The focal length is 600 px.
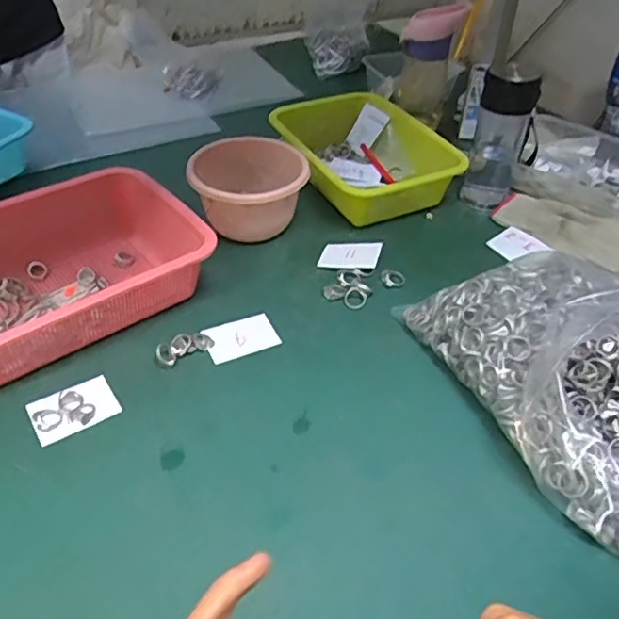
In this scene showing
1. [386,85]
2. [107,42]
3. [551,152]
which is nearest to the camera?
[551,152]

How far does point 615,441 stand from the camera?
0.532 m

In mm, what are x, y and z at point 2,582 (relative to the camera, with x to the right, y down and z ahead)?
(-238, 211, 454)

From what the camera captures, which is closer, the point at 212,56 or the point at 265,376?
the point at 265,376

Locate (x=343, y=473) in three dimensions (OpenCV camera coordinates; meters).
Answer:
(0.030, 0.145, 0.525)

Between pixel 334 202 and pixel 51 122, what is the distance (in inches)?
21.46

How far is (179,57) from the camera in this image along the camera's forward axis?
1.173m

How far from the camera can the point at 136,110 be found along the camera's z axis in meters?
1.170

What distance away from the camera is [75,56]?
1.868m

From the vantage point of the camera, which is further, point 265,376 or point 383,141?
point 383,141

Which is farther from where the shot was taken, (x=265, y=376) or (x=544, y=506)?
(x=265, y=376)

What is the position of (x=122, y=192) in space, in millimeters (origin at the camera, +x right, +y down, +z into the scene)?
(-241, -150, 763)

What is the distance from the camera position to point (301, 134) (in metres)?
0.956

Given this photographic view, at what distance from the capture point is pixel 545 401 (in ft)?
1.683

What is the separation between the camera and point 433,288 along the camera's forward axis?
2.379 ft

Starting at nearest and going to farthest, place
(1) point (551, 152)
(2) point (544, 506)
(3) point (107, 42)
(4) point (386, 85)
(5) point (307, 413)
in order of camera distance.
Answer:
(2) point (544, 506) < (5) point (307, 413) < (1) point (551, 152) < (4) point (386, 85) < (3) point (107, 42)

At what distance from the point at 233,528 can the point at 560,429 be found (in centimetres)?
28.5

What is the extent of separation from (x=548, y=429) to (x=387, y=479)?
14.3 cm

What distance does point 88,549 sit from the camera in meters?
0.479

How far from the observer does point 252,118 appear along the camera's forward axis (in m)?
1.092

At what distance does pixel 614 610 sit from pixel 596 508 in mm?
73

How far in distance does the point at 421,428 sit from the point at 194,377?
0.229 m

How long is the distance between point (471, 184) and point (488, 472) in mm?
506
